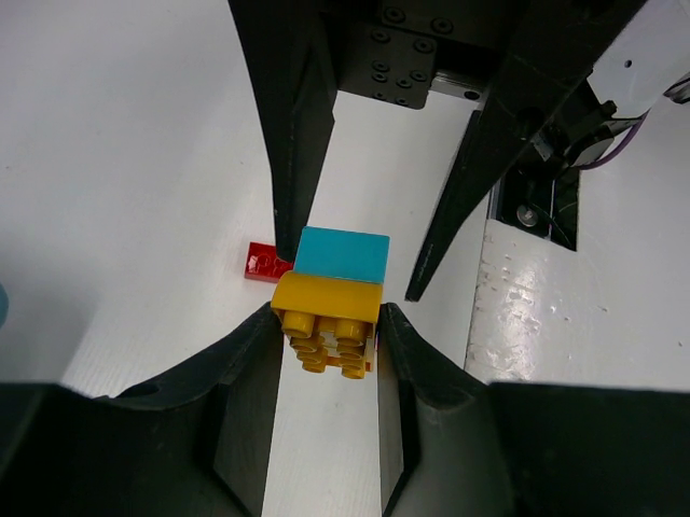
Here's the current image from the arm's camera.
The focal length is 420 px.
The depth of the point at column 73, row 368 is 0.348m.
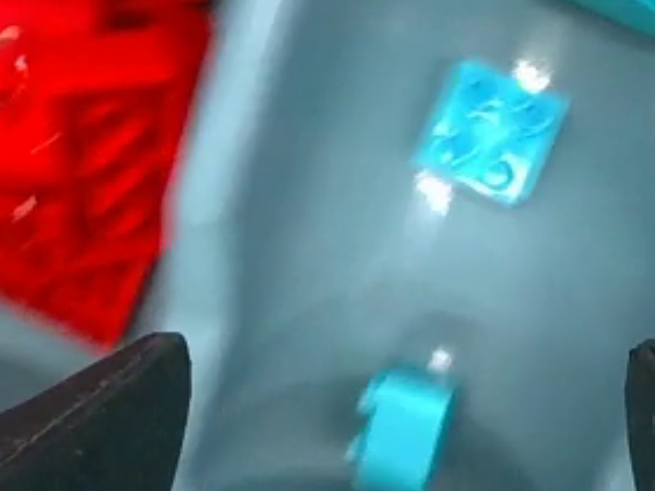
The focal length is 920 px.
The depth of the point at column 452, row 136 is 0.252m.
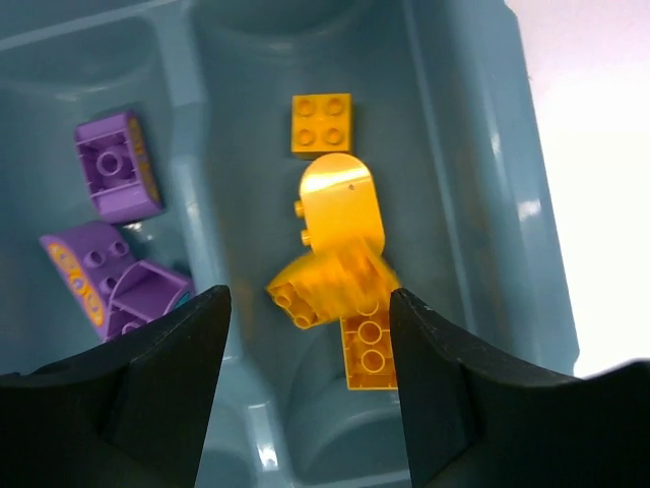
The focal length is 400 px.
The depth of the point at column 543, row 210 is 0.144m.
